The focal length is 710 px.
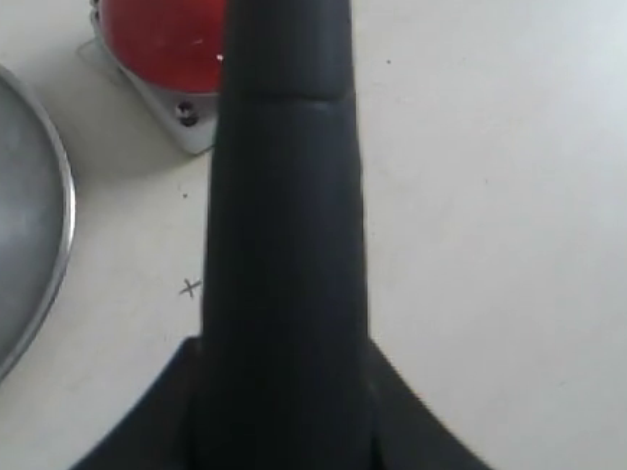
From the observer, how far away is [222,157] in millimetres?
83

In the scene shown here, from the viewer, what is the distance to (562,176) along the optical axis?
1.092 feet

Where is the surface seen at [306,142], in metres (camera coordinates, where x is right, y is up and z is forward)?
(-0.001, 0.011, 0.081)

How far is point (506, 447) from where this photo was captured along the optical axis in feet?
0.944

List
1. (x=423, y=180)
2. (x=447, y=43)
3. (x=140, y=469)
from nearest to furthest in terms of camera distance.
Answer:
1. (x=140, y=469)
2. (x=423, y=180)
3. (x=447, y=43)

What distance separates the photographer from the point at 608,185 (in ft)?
1.092

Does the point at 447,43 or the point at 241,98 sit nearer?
the point at 241,98

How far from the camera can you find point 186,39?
0.279 m

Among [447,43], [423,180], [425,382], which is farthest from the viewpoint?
[447,43]

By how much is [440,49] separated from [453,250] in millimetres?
106

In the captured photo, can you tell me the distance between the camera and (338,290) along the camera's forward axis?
0.080m

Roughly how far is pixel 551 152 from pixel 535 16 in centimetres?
7.8

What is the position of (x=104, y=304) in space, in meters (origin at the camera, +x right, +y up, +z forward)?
(-0.088, -0.029, 0.296)

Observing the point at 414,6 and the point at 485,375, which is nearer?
the point at 485,375

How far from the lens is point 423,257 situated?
12.36 inches

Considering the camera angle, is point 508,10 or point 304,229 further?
point 508,10

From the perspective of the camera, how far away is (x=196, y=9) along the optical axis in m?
0.275

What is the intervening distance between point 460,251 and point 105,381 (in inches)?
6.27

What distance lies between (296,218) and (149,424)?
0.097 feet

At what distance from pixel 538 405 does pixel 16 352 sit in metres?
0.205

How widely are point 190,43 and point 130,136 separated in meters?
0.065

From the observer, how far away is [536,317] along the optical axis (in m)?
0.308

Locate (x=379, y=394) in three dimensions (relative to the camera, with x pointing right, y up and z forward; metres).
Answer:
(0.008, -0.020, 0.091)
